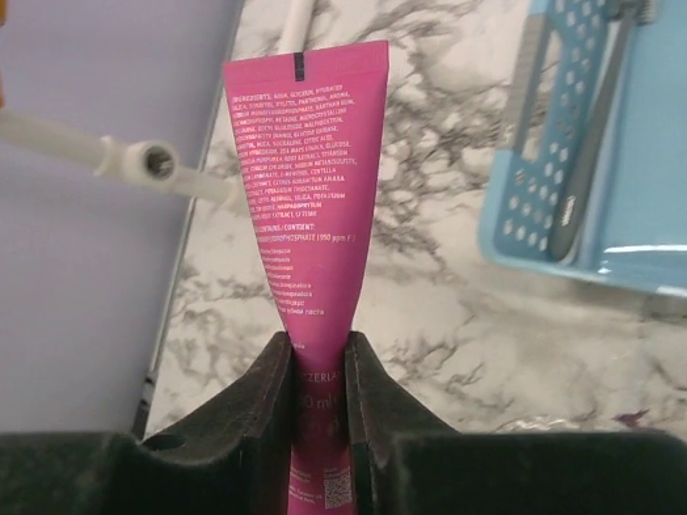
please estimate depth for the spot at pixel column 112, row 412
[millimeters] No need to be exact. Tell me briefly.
Around 670 mm.

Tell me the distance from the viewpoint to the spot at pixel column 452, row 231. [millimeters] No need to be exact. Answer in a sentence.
Its depth is about 397 mm.

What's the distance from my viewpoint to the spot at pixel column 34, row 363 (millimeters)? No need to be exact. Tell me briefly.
597 mm or so.

